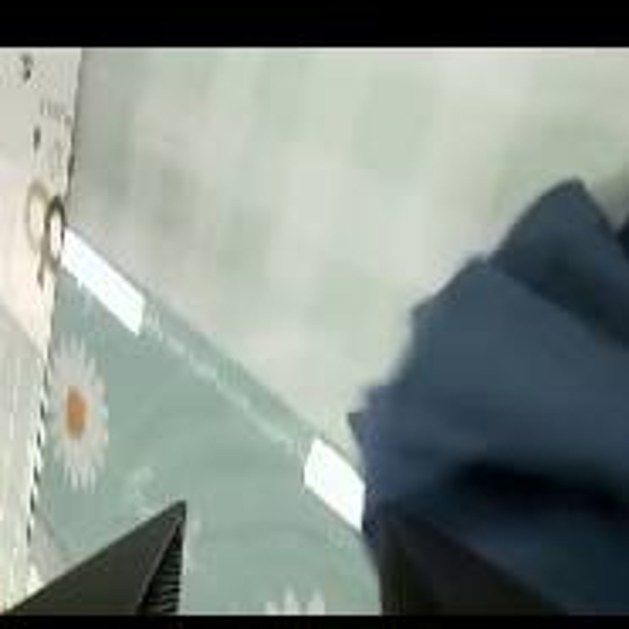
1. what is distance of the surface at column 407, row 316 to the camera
about 29.5 cm
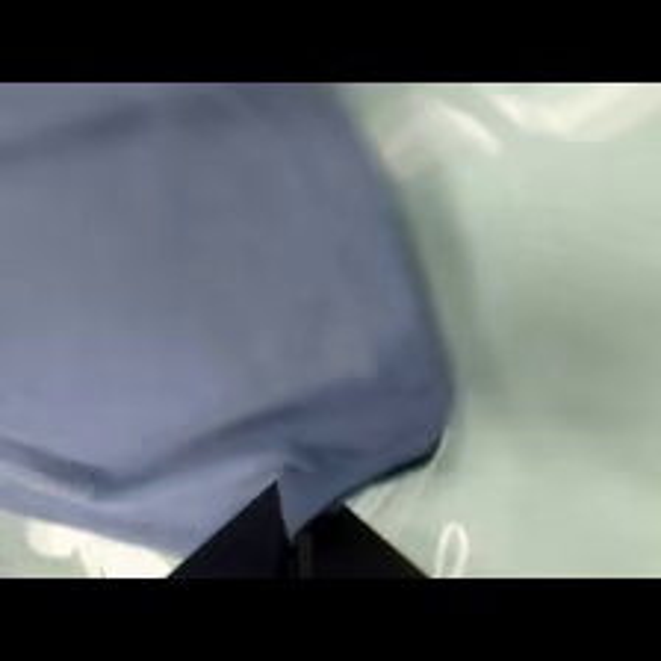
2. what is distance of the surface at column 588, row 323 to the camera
about 13.3 cm
